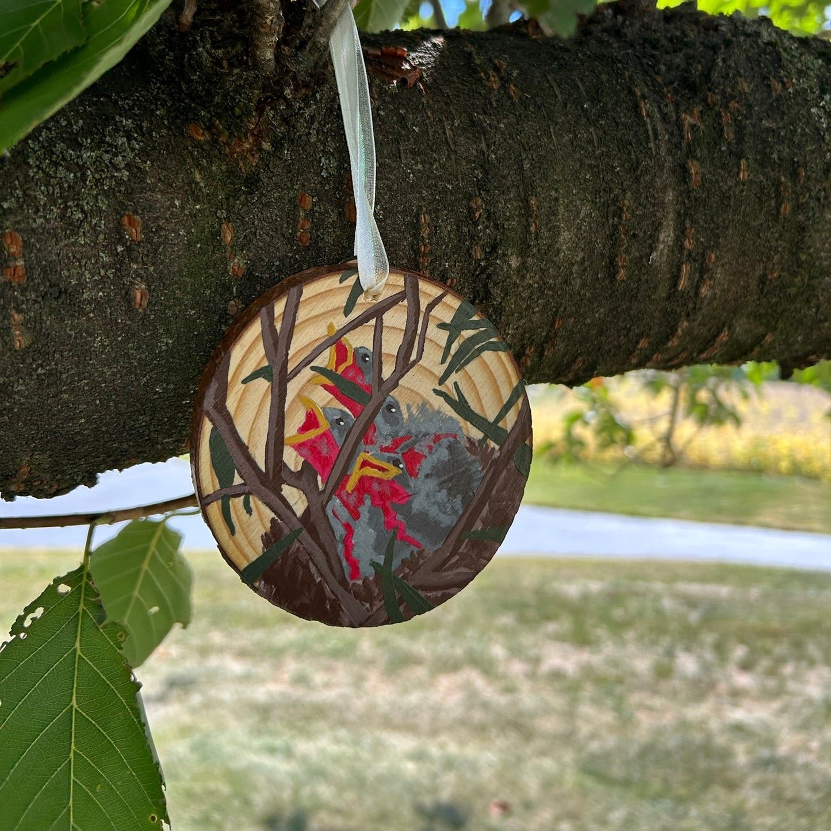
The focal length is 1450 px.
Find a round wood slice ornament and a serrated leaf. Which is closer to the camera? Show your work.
Round wood slice ornament: at (360, 445), depth ≈ 34.9 cm
Serrated leaf: at (143, 584), depth ≈ 44.9 cm
Compare the depths: 34.9 < 44.9
Closer to the camera: round wood slice ornament
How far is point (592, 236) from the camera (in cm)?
38.3
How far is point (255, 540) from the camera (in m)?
0.340
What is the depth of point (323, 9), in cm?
32.1
